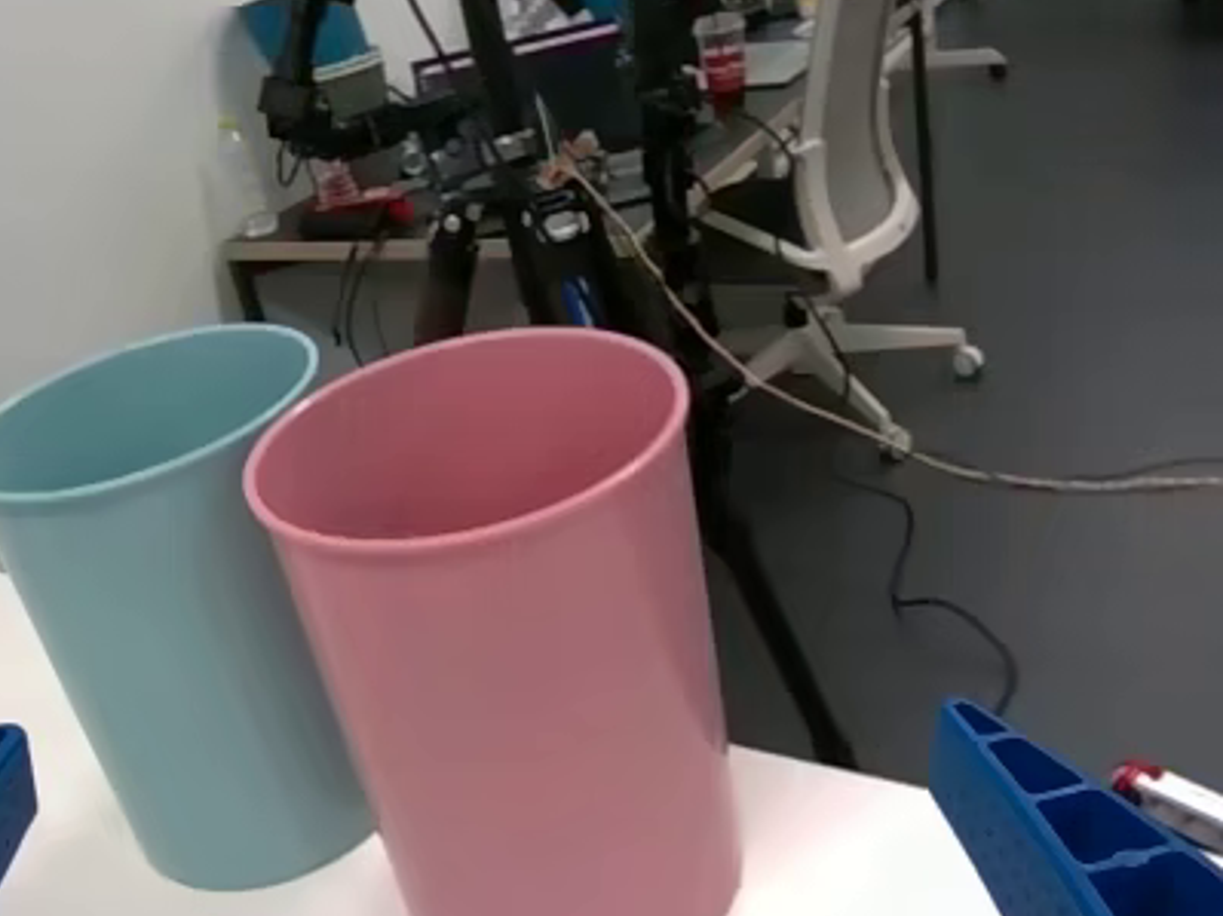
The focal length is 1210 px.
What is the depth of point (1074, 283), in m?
2.85
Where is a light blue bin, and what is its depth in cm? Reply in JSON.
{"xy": [121, 516], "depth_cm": 46.9}
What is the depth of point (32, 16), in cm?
175.7
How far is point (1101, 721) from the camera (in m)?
1.62
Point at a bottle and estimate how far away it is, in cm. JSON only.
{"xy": [240, 191], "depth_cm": 212.5}
